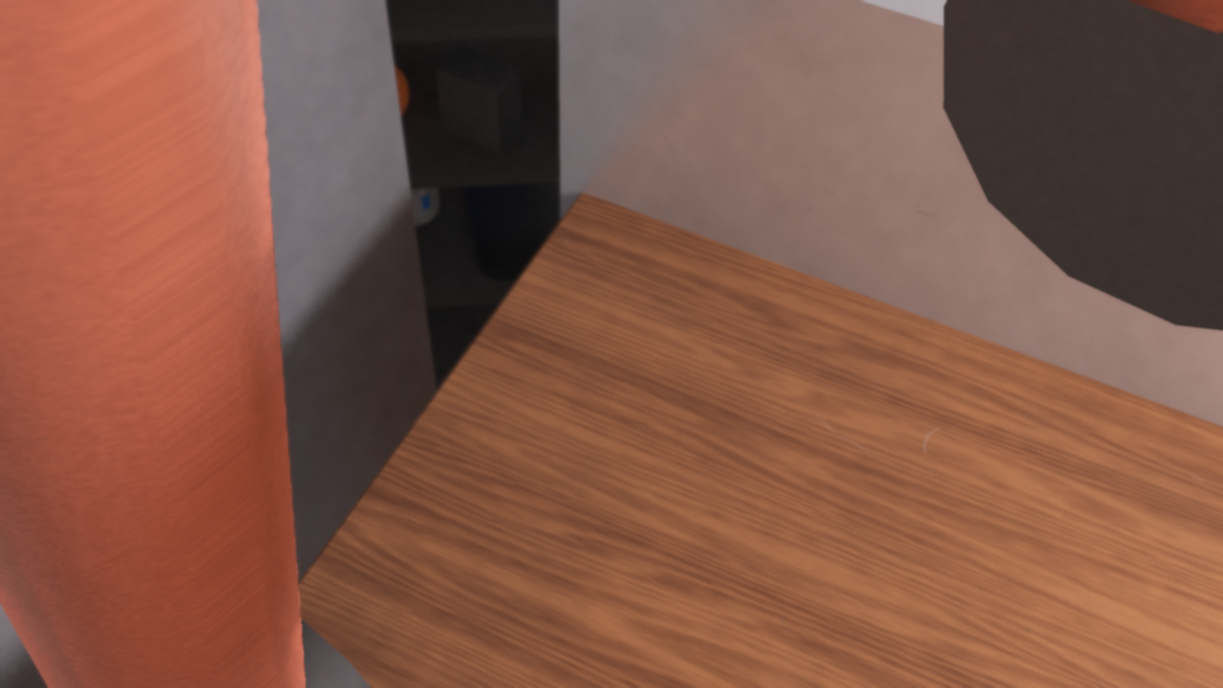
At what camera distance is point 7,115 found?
0.10 meters

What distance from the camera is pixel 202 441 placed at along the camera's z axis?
16.3cm

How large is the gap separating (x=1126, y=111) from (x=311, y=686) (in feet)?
0.82

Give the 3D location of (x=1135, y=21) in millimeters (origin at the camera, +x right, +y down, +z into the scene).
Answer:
(57, -35, 144)

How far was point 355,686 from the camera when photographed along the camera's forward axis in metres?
0.34

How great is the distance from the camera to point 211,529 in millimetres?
182

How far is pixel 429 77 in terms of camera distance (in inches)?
55.99

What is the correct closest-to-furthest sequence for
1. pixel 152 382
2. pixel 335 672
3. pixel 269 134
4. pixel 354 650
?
pixel 152 382, pixel 335 672, pixel 354 650, pixel 269 134

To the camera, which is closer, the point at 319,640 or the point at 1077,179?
the point at 1077,179

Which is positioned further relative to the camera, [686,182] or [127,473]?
[686,182]

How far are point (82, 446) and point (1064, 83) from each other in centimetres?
12.1

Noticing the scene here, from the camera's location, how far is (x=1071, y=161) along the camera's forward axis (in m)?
0.16

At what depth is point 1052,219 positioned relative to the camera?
0.17 meters

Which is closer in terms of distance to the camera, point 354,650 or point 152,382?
point 152,382

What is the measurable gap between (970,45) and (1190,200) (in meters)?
0.03

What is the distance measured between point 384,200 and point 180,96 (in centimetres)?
57.4

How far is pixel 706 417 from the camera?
0.53 meters

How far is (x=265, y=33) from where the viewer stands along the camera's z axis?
0.53m

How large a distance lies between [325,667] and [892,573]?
23.7 cm

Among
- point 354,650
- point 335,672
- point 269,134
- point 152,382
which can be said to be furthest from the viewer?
point 269,134

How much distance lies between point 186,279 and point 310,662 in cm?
21.7

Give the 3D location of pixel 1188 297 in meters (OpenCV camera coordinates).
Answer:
(0.072, -0.006, 0.164)

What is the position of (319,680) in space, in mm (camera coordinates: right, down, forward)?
(-74, 85, 331)
